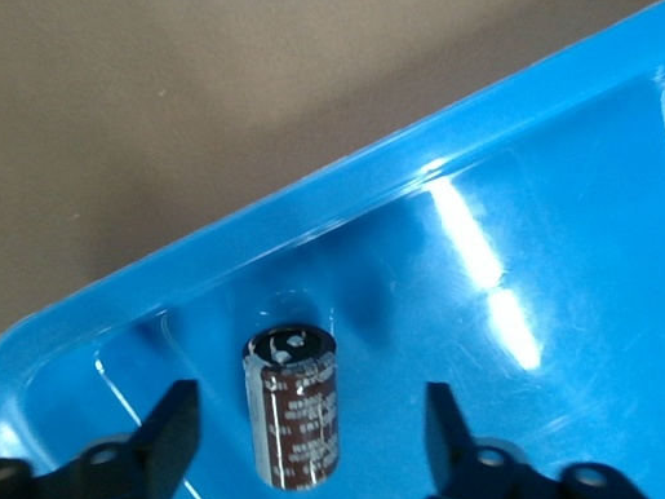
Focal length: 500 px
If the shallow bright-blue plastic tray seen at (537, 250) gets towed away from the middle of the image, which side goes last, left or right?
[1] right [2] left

[2]

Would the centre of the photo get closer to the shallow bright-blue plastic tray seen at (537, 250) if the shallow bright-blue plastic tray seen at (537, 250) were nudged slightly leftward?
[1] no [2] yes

[2]

